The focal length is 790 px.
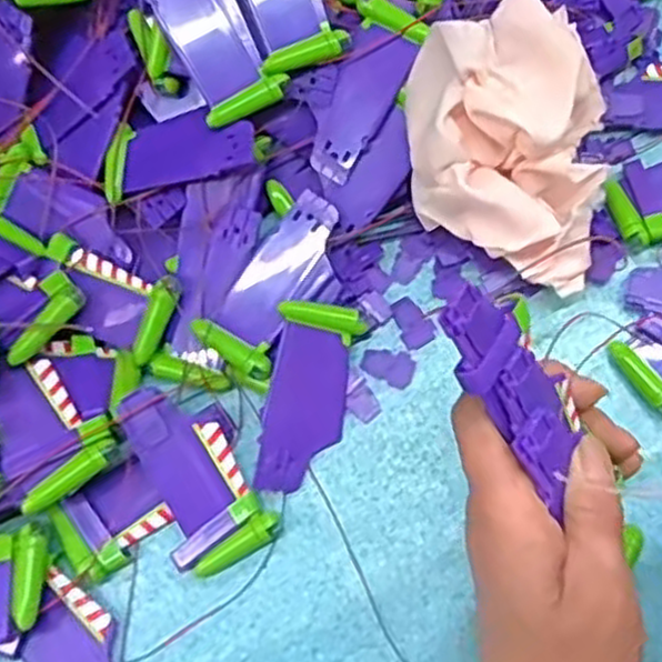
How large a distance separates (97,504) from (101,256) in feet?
0.393

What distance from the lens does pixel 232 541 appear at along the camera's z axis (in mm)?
392

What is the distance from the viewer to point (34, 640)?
0.399m

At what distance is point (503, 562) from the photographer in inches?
10.60

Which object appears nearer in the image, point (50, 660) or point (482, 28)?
point (482, 28)

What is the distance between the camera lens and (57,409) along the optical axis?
0.399m

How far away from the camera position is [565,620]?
0.258 m

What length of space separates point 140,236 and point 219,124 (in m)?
0.074

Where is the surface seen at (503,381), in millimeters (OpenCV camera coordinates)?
(61, 17, 271)

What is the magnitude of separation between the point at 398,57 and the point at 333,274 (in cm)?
11.3

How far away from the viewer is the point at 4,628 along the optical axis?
1.247ft

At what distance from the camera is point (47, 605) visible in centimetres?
39.7

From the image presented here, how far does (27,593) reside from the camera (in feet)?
1.271

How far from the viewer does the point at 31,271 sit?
41.6 centimetres

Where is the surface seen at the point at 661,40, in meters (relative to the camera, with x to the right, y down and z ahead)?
(0.186, -0.164, 0.408)

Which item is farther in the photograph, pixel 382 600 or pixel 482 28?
pixel 382 600

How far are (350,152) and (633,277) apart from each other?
0.513 feet

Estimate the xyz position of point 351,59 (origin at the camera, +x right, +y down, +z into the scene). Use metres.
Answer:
(0.011, -0.136, 0.385)

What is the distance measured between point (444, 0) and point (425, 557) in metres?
0.273

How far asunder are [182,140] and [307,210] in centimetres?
7.1
